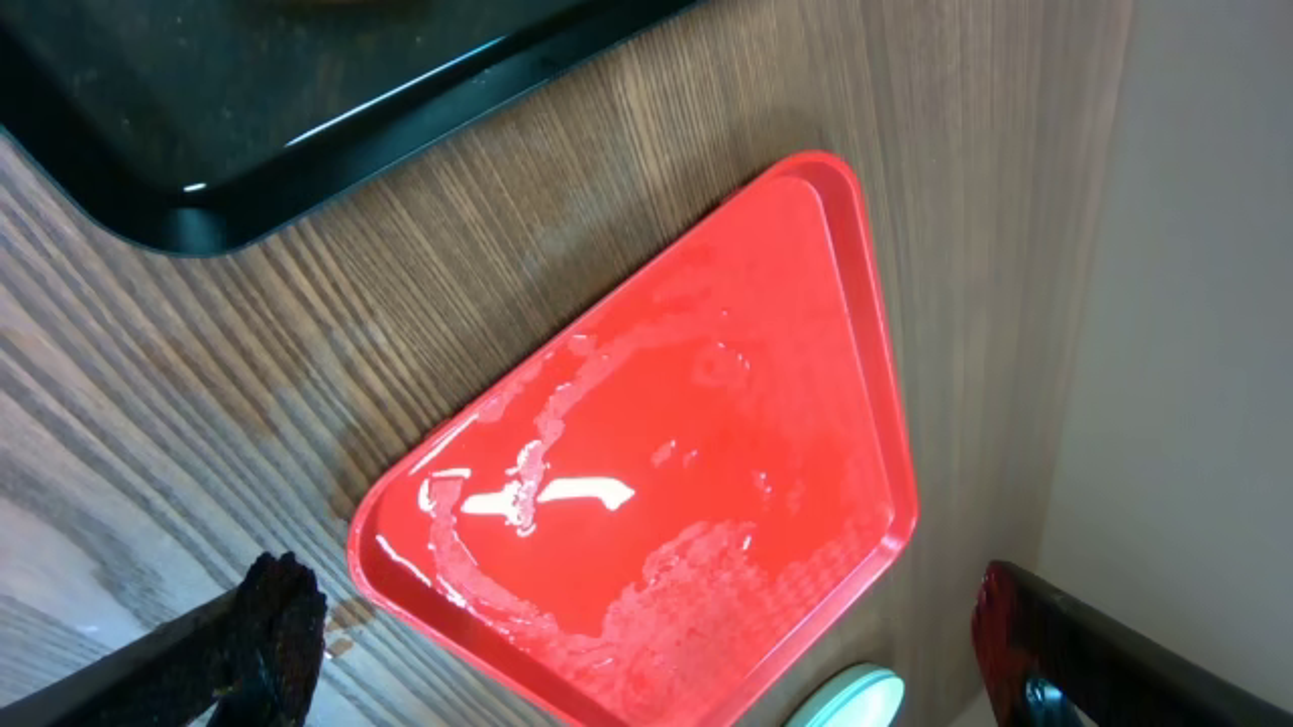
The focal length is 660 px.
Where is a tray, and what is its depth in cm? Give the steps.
Pixel: (635, 526)
Edge pixels: (473, 662), (886, 338)
Size in pixels = √((886 - 473)² + (662 - 338)²) = 525 px
Physical size ≈ 30.2 cm
Distance = focal length · physical size / size in pixels = 660 · 30.2 / 525 = 38.0 cm
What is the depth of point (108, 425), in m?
0.21
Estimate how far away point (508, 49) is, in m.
0.22
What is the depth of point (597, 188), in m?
0.27
